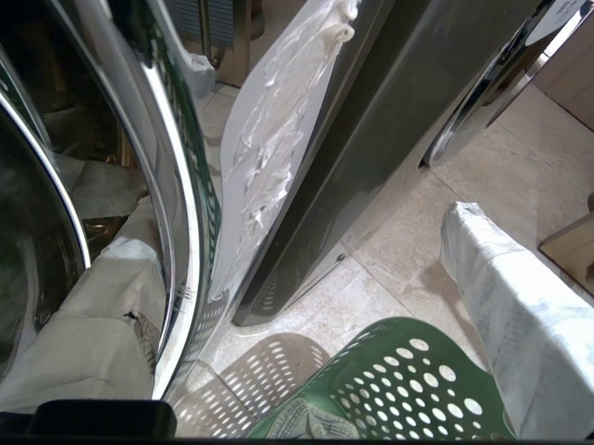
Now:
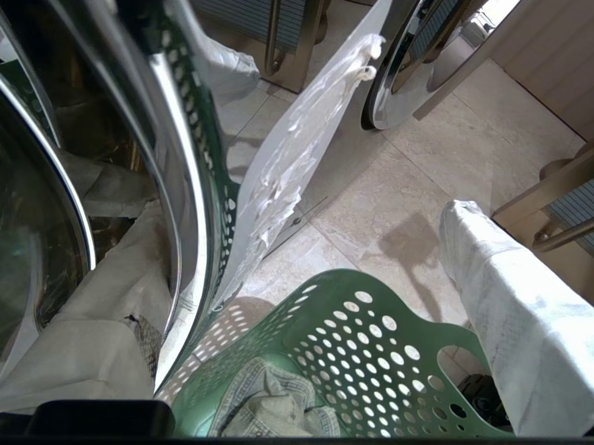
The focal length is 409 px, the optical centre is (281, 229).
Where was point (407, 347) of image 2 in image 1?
[467, 400]
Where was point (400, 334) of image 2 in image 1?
[458, 385]
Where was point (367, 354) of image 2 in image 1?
[420, 402]
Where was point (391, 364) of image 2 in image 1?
[447, 415]
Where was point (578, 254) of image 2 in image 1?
out of view
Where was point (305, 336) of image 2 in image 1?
[351, 379]
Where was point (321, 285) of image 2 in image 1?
[374, 332]
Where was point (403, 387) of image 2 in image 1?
[459, 440]
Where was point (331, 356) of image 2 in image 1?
[378, 401]
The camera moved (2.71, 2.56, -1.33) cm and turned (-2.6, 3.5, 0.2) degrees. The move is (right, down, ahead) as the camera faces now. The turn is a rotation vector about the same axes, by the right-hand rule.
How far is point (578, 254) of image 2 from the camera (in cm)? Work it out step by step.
Match in image 1: out of view, so can't triangulate
Estimated depth: about 87.0 cm
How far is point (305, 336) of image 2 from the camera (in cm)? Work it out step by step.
Match in image 1: (351, 379)
Lens distortion: small
Without the rotation = (351, 379) rotated by (2.6, -3.5, -0.2) degrees = (325, 357)
Disparity in y = 357 - 336 = 21 px
Pixels from centre = 357 - 229 = 128 px
Depth = (focal length * move down - pixels from centre * move ahead) / disparity = (409 * 2.56 - 128 * (-1.33)) / 21 = (1047.04 - (-170.24)) / 21 = 1217.28 / 21 = 58.0 cm
